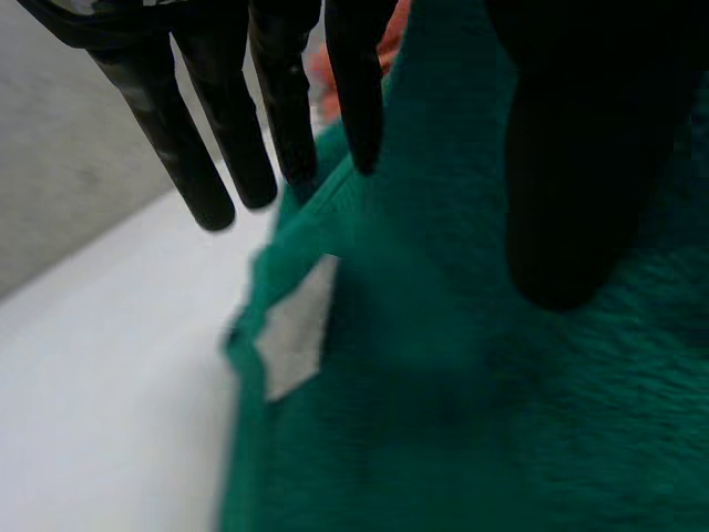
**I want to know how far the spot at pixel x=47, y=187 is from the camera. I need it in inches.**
about 21.7 in

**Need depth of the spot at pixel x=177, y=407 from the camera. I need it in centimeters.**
about 20.8 cm

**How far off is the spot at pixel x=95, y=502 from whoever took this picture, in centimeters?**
about 17.7 cm

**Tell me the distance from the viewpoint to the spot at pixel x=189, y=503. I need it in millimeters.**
about 159 mm

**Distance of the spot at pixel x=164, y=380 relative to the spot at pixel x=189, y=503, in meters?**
about 0.087 m

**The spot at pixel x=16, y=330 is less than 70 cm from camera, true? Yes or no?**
yes

